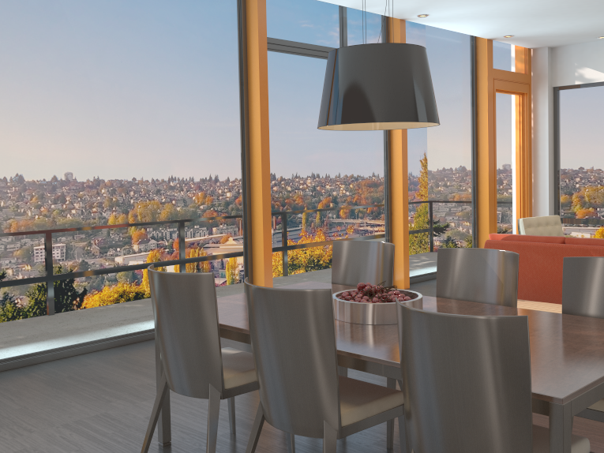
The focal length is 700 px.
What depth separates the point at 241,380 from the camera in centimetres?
324

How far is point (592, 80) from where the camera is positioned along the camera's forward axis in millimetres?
9932

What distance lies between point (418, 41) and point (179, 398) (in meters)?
5.85

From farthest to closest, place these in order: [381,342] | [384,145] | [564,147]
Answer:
[564,147] > [384,145] > [381,342]

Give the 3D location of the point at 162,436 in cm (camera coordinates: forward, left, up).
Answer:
(363, 72, -108)

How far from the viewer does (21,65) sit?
5117 mm

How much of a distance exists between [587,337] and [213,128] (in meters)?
4.30

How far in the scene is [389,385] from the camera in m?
3.55

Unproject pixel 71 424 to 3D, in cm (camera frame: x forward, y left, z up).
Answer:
(397, 130, -112)

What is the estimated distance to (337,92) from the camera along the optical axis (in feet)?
10.1

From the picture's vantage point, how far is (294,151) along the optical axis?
283 inches

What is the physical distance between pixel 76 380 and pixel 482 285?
2.82 metres

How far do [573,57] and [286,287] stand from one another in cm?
766

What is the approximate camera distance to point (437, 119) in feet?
10.3

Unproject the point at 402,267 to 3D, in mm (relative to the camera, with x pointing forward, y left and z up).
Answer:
(8286, -1178, -486)

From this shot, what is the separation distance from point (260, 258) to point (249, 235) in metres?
0.24

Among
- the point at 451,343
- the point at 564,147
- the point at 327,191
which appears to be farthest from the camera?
the point at 564,147

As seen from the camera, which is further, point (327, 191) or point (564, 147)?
point (564, 147)

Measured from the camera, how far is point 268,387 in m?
2.77

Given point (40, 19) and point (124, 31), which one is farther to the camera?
point (124, 31)

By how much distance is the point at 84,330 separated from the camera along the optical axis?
18.3 ft

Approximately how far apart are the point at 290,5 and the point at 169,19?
1527mm

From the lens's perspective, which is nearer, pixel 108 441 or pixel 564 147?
pixel 108 441
